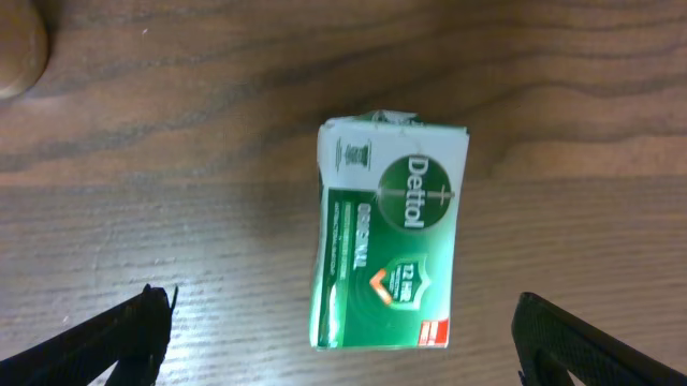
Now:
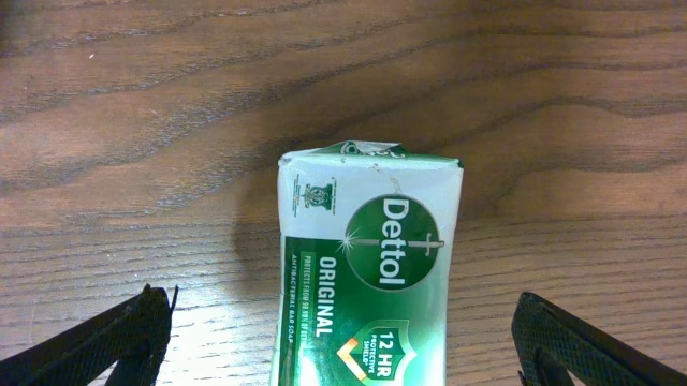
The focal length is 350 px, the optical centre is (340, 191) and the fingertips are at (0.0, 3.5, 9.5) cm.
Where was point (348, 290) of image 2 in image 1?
[379, 231]
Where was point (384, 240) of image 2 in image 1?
[409, 191]
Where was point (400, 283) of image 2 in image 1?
[421, 225]
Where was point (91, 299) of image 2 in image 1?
[147, 248]
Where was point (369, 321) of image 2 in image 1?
[396, 255]
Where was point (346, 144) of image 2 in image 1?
[376, 113]
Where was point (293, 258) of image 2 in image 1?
[335, 206]
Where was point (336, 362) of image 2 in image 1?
[369, 290]
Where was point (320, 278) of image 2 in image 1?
[357, 221]
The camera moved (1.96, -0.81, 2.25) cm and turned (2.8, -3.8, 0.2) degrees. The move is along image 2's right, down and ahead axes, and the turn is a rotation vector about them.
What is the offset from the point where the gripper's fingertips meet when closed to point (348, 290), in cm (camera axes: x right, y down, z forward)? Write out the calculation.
Same point in image 1: (379, 231)
Lens distortion: small
With the camera's turn undone = (379, 231) rotated by (-2.8, 3.8, -0.2) degrees = (403, 249)
Disparity in x = 403 − 348 = 55 px
Pixels from centre = 403 − 340 = 63 px
Depth = (focal length × move right − pixels from centre × move ahead) / disparity = (350 × 1.96 − 63 × 2.25) / 55 = (686 − 141.75) / 55 = 544.25 / 55 = 9.9 cm
Right of the camera = (x − centre x) × depth / focal length = (348 − 340) × 9.9 / 350 = 0.2 cm
Down from the camera = (y − centre y) × depth / focal length = (290 − 191) × 9.9 / 350 = 2.8 cm
Offset = (right, down, depth) − fingertips = (0.2, 2.8, 9.9) − (0.0, 3.5, 9.5) = (0.2, -0.7, 0.4) cm
Between the fingers? maybe
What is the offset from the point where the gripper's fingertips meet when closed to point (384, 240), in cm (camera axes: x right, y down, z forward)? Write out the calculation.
Same point in image 1: (409, 191)
Lens distortion: small
With the camera's turn undone = (409, 191) rotated by (-2.8, 3.8, -0.2) degrees = (434, 208)
Disparity in x = 434 − 384 = 50 px
Pixels from centre = 434 − 340 = 94 px
Depth = (focal length × move right − pixels from centre × move ahead) / disparity = (350 × 1.96 − 94 × 2.25) / 50 = (686 − 211.5) / 50 = 474.5 / 50 = 9.5 cm
Right of the camera = (x − centre x) × depth / focal length = (384 − 340) × 9.5 / 350 = 1.2 cm
Down from the camera = (y − centre y) × depth / focal length = (240 − 191) × 9.5 / 350 = 1.3 cm
Offset = (right, down, depth) − fingertips = (1.2, 1.3, 9.5) − (0.0, 3.5, 9.5) = (1.2, -2.2, 0.0) cm
Between the fingers? no
